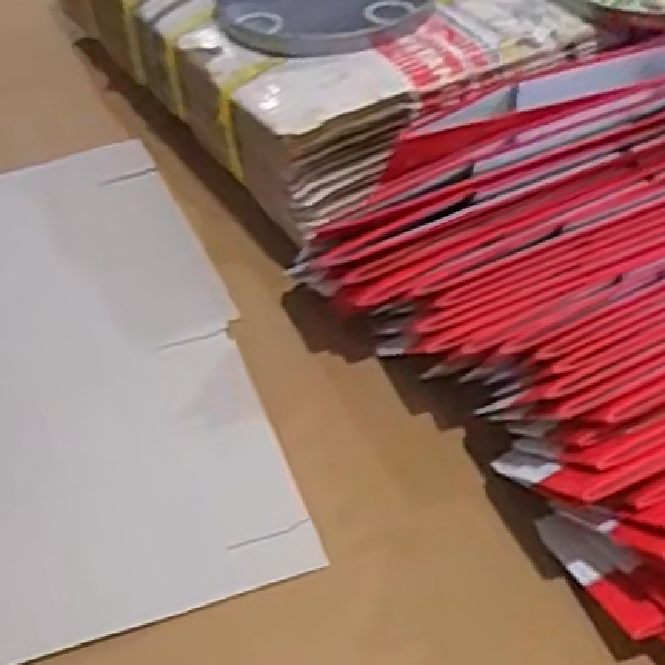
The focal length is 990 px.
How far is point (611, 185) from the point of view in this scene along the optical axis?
0.674 metres

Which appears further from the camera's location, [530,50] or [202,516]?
[530,50]

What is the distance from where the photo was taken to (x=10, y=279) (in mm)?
768

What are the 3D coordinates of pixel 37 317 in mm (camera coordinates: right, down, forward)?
(-215, -10, 730)

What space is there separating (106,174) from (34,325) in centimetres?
18.9

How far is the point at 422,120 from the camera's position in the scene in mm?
690

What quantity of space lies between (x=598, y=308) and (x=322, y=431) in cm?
19.5

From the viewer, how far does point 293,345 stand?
702 millimetres

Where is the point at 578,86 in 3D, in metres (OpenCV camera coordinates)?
(0.175, -0.174, 0.716)

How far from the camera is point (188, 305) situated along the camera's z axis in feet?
2.356

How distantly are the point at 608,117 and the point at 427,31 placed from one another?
0.148 metres

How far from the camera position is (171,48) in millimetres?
802

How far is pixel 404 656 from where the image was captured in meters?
0.514

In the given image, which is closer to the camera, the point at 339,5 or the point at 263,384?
the point at 263,384

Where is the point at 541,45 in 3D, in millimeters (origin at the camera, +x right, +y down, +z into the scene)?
(154, -210, 742)

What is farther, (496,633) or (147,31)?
(147,31)

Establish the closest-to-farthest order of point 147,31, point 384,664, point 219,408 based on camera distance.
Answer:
point 384,664 < point 219,408 < point 147,31

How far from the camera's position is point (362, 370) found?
67.6 centimetres

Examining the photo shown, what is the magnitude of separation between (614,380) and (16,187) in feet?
1.852

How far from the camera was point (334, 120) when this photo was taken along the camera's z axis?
2.228ft

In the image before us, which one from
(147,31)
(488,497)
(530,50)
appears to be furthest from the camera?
(147,31)

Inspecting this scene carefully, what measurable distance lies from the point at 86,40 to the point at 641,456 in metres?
0.795

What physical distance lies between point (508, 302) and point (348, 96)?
0.187m
